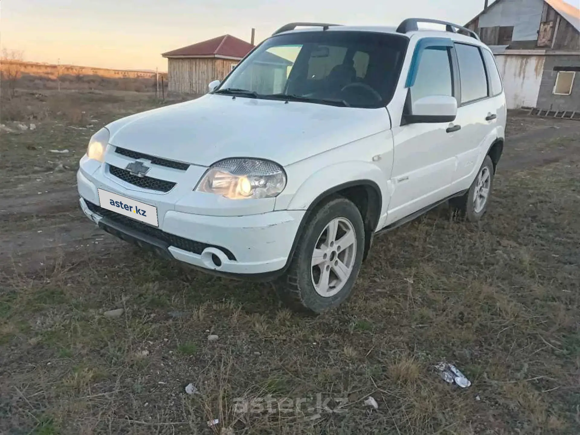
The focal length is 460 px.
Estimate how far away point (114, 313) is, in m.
3.08
